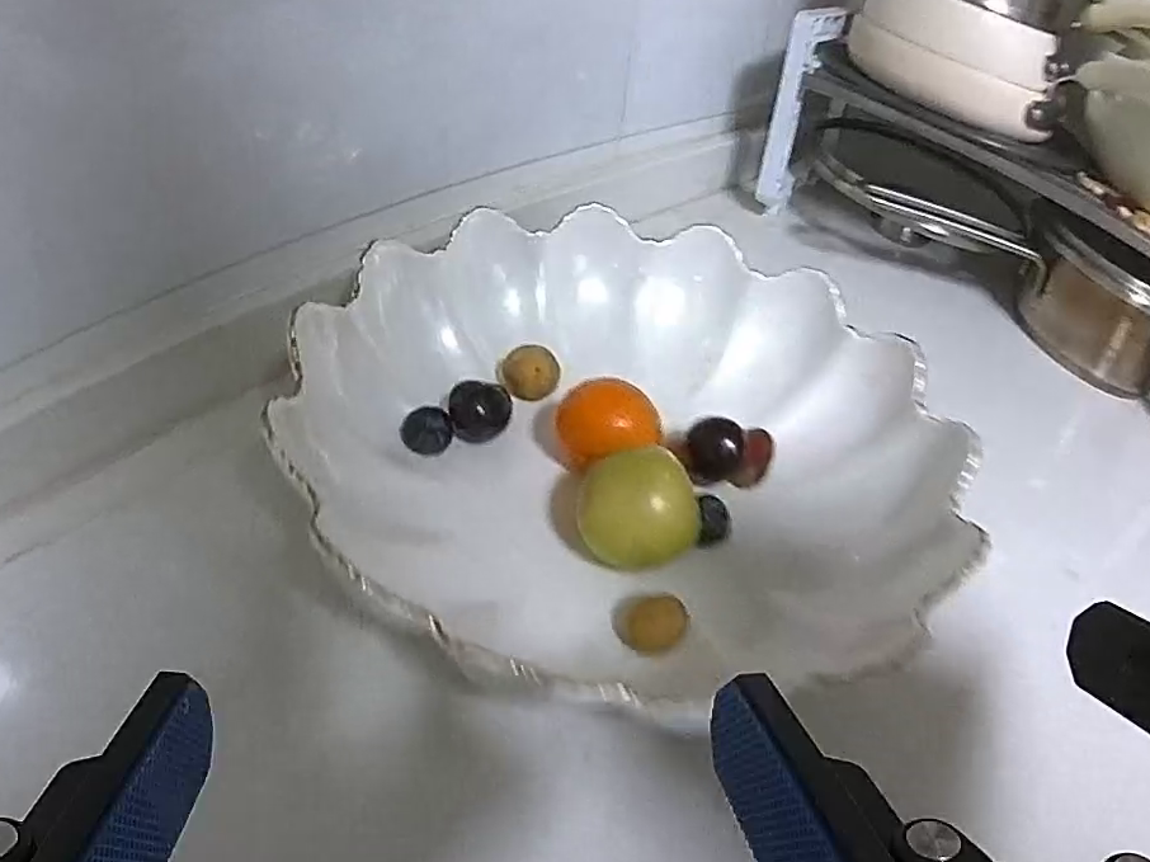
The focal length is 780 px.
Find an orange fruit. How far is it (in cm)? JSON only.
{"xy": [607, 419], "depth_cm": 31.2}
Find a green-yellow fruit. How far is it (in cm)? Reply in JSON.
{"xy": [635, 510], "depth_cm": 27.5}
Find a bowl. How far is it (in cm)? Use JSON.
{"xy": [458, 545], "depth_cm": 30.9}
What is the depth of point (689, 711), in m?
0.201
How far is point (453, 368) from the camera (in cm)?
36.5
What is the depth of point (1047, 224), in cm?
42.1
